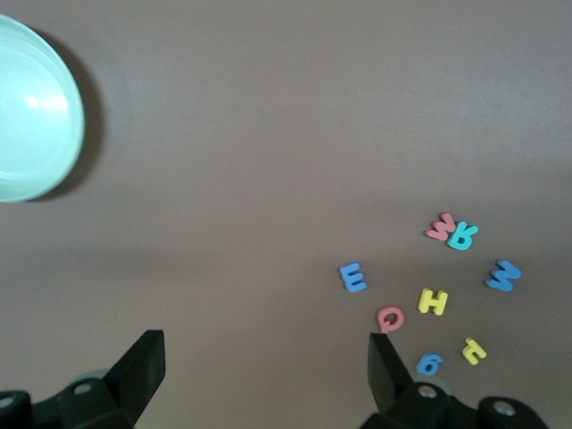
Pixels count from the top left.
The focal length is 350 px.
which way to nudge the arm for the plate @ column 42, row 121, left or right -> left
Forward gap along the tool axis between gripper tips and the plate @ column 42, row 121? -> 24.3 cm
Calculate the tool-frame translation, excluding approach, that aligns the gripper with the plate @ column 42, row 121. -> left: 27.3 cm, up: 15.3 cm
